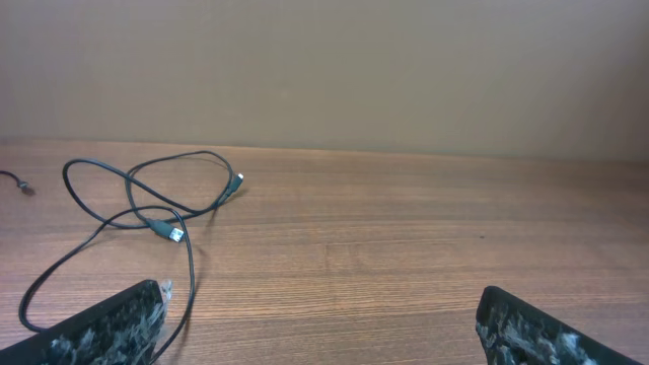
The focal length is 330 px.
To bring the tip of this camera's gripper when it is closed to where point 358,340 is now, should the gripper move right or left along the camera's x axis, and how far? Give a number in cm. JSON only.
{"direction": "right", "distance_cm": 3.0}

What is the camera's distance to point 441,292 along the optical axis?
345 millimetres

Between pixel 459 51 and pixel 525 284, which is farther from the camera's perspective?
pixel 459 51

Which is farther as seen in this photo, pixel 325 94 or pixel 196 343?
pixel 325 94

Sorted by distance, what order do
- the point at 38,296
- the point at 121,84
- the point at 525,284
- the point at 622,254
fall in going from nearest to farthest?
the point at 38,296 < the point at 525,284 < the point at 622,254 < the point at 121,84

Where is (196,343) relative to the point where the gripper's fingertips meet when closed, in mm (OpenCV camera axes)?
(-104, 96, 171)

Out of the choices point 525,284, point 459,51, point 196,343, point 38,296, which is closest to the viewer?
point 196,343

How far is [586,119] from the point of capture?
0.699 meters

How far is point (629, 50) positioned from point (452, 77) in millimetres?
358

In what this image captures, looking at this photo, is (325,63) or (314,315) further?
(325,63)

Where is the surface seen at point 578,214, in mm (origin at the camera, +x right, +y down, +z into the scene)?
(411, 50, 528)

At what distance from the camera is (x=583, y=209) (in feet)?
1.783

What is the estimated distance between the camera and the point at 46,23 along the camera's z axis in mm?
482

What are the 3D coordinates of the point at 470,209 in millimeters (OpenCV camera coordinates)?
(222, 39, 502)

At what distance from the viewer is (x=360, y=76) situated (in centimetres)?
58.8

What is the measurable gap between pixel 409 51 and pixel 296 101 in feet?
0.714

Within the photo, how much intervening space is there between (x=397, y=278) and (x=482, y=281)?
9.9 cm

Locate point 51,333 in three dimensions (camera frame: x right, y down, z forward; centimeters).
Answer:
(-5.2, 2.8, 6.2)

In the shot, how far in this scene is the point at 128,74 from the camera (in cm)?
53.3

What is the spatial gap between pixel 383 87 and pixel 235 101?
0.269m

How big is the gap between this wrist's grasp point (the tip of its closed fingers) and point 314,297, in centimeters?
23.9

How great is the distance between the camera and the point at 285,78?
57.2 cm

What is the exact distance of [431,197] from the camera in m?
0.524

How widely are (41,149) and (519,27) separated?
834 mm

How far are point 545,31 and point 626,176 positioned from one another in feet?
1.212

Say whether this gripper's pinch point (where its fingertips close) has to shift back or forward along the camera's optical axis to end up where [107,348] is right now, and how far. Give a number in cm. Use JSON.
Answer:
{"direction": "back", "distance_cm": 2.3}

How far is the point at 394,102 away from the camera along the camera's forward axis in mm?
622
